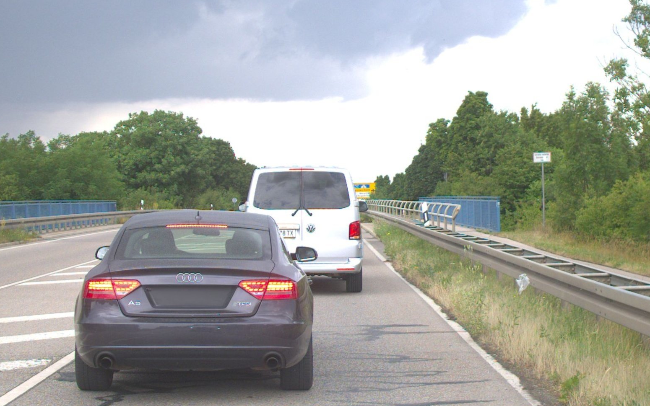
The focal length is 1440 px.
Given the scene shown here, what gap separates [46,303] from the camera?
20.2 meters

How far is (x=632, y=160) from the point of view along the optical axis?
1672 inches

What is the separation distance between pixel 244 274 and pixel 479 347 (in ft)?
16.1

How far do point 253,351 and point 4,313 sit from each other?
925 cm

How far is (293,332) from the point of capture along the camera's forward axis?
10259 mm

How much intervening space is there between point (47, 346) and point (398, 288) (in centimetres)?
975

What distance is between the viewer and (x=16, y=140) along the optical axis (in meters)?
75.7

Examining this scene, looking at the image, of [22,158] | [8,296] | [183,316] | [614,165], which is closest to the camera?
[183,316]

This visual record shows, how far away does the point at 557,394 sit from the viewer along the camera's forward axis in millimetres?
10937

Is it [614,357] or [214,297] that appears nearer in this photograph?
[214,297]

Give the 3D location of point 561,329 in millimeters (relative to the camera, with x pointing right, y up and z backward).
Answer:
(2224, -1183, -13499)

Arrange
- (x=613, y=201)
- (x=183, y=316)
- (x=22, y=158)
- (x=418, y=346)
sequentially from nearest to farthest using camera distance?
1. (x=183, y=316)
2. (x=418, y=346)
3. (x=613, y=201)
4. (x=22, y=158)

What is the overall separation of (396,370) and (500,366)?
3.18 feet

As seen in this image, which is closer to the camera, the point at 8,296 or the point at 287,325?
the point at 287,325

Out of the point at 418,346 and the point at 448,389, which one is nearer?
the point at 448,389

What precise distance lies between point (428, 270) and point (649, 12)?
26.2 feet

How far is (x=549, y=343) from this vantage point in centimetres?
1303

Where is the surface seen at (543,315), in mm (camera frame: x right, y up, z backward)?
(2294, -1171, -15038)

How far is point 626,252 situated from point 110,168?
47486 mm

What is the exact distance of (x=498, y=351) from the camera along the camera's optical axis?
1404 cm

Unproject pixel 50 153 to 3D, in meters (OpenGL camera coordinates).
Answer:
(-14.54, 2.58, -76.24)

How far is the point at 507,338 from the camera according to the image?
14569mm

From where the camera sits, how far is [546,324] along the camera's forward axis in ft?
46.8
